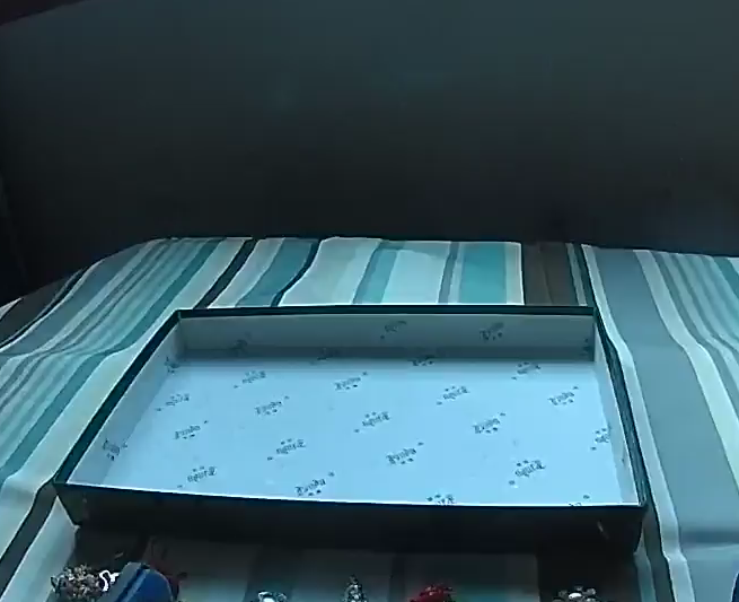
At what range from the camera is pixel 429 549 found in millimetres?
341

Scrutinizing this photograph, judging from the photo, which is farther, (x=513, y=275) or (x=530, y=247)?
(x=530, y=247)

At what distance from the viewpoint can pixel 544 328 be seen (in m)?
0.498

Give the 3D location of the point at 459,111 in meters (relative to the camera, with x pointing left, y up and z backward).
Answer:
(-0.117, 0.258, -0.907)

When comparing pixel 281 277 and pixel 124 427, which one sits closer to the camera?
pixel 124 427

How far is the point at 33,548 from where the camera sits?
1.206 ft

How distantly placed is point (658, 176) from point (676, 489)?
2.104 feet

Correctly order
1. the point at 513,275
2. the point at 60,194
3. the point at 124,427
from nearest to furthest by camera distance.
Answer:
the point at 124,427
the point at 513,275
the point at 60,194

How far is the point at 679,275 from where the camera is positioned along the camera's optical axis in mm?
648

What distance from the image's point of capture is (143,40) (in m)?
0.935

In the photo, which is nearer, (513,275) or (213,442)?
(213,442)

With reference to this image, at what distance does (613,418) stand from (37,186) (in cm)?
101.4

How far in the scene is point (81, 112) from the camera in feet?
3.279

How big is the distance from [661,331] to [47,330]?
593 mm

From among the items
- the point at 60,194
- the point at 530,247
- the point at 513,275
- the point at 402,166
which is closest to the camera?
the point at 513,275

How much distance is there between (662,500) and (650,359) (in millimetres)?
161

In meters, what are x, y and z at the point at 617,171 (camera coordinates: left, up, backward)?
(-0.337, 0.185, -0.901)

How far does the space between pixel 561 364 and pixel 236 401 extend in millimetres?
236

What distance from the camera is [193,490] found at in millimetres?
403

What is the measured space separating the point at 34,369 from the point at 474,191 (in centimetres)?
63.0

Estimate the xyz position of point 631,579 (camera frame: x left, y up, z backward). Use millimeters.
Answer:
(-130, -139, -308)

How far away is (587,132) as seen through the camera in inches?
34.93

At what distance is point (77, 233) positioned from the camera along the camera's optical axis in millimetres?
1096
